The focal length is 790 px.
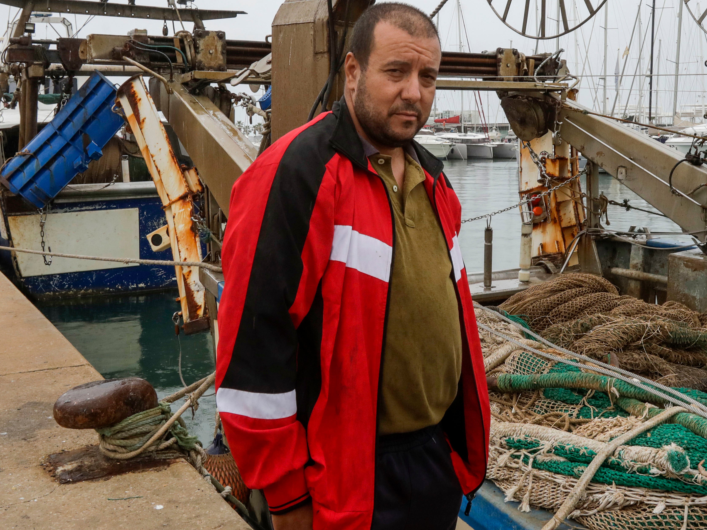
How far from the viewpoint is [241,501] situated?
4.09 m

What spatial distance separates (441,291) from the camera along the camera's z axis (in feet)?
5.75

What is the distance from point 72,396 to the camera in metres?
3.75

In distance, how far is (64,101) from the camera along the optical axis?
11.9 meters

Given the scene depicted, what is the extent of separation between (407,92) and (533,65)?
728 centimetres

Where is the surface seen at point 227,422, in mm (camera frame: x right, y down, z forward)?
(-231, 291, 1534)

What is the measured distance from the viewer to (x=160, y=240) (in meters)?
12.3

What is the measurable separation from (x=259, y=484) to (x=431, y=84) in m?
0.92

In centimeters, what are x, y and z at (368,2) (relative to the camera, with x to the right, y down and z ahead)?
(7, -120, 353)

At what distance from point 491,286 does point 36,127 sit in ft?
26.5

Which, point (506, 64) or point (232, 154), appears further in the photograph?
point (506, 64)

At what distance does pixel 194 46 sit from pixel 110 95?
238 centimetres

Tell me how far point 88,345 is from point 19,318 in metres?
6.03

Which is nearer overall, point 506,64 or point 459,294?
point 459,294

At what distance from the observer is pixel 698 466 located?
2331mm

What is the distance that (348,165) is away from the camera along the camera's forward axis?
166cm

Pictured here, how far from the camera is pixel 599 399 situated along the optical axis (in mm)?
3017

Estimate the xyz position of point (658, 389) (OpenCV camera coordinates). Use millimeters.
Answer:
(1102, 446, 2815)

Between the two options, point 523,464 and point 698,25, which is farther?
point 698,25

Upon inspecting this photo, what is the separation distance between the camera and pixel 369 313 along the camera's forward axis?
1.64m

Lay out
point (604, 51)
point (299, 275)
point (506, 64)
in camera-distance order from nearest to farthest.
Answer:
point (299, 275)
point (506, 64)
point (604, 51)

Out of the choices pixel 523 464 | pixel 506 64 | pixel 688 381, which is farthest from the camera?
pixel 506 64

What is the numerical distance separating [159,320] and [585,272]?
30.8ft
